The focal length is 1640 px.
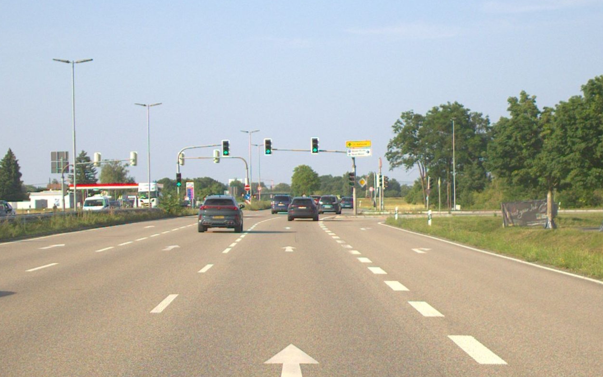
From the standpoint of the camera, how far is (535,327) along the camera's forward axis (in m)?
19.2

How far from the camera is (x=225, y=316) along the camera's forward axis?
2037cm

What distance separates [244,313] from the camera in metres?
20.7

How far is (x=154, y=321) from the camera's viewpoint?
765 inches

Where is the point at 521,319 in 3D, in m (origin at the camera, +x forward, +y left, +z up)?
(20.08, -2.71, -1.60)

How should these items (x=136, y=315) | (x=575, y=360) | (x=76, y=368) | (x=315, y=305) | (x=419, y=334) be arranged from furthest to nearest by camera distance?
(x=315, y=305), (x=136, y=315), (x=419, y=334), (x=575, y=360), (x=76, y=368)

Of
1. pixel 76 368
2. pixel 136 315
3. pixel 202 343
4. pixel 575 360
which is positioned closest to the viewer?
pixel 76 368

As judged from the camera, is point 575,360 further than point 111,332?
No

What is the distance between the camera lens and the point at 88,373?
13738 millimetres

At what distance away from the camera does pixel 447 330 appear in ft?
60.1

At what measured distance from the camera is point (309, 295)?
24840mm

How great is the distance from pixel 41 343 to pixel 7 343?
0.34 metres

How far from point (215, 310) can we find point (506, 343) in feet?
17.8

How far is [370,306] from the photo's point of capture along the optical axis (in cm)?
2244

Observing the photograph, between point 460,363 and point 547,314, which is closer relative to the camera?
point 460,363

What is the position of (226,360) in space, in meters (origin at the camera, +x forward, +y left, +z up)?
(15.05, 0.69, -1.57)

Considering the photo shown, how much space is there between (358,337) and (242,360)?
117 inches

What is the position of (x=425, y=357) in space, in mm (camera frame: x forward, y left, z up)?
(15334, -1165, -1572)

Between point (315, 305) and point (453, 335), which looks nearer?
point (453, 335)

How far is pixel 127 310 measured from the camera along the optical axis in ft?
69.9

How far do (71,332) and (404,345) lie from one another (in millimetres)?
3788

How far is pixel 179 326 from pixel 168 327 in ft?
0.49

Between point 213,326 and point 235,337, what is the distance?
148 centimetres
